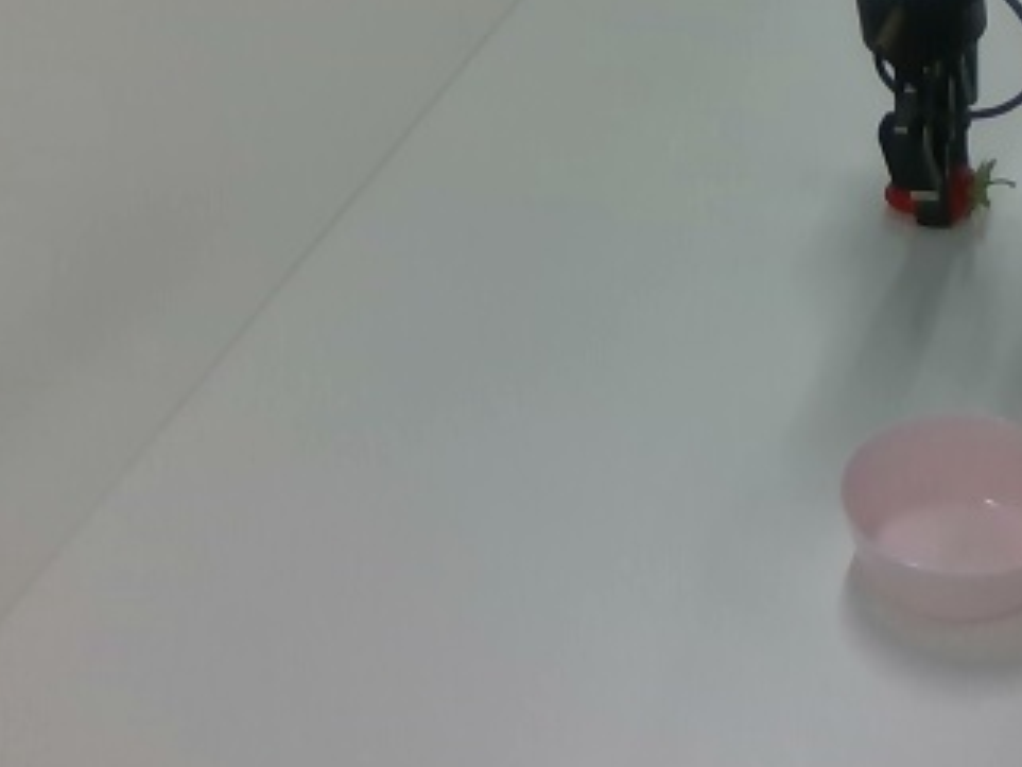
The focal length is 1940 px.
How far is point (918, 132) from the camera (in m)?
1.125
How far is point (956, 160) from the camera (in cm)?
124.1
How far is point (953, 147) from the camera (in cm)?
123.6
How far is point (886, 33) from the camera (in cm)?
112.5
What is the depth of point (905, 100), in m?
1.140
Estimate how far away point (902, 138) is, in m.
1.130
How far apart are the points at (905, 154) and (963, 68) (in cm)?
7.3
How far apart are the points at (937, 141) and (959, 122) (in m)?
0.061
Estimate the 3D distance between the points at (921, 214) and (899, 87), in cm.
9.6
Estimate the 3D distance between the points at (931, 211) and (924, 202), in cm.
0.8
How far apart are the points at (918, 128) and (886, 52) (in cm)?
5.0
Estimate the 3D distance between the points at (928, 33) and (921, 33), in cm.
0.4
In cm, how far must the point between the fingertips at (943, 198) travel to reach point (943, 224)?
3.1
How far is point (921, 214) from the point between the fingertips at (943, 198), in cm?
4.0
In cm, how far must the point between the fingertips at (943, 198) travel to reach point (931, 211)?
4.1
